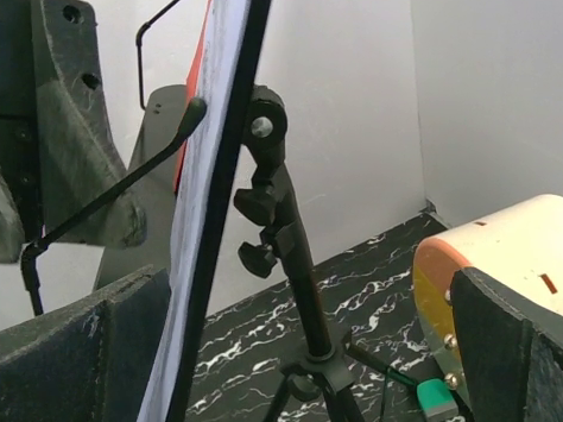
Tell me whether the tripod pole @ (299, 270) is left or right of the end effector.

left

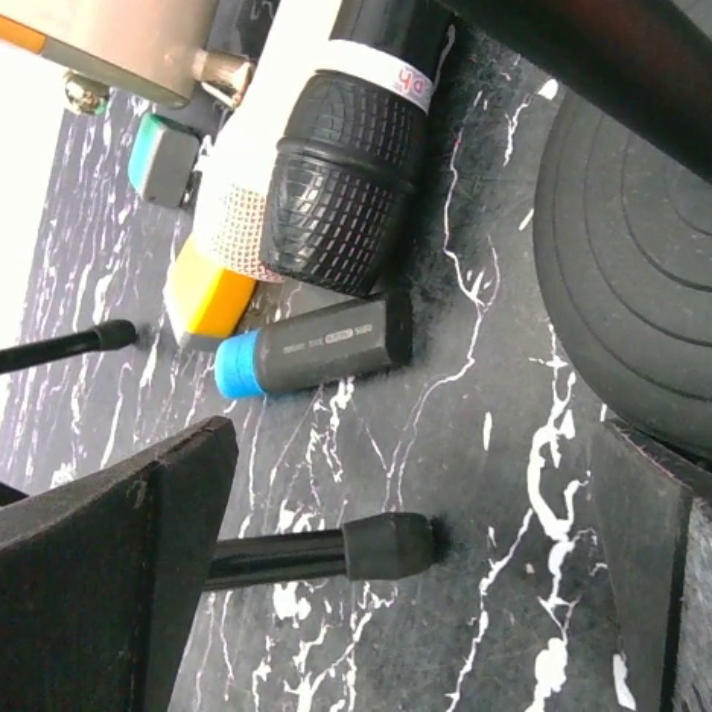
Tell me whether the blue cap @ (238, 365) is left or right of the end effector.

left

